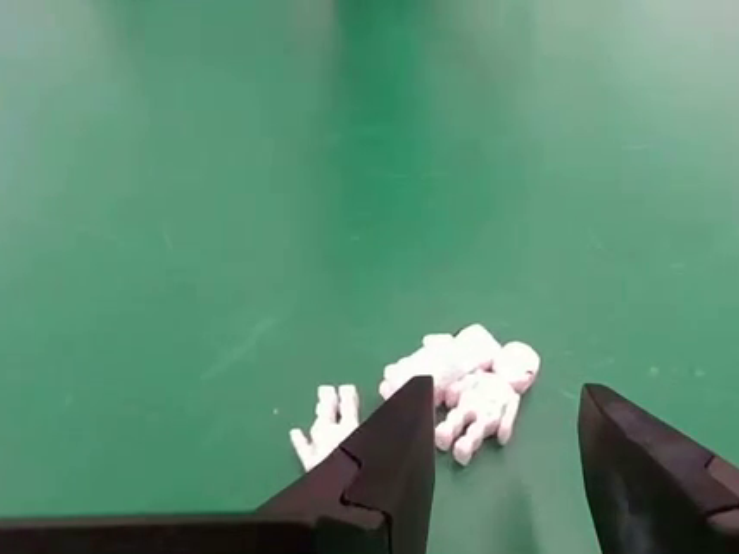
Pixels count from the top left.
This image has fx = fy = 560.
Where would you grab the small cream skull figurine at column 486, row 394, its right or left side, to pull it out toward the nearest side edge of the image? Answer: right
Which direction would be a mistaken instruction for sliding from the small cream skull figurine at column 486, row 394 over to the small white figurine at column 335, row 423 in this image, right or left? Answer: right
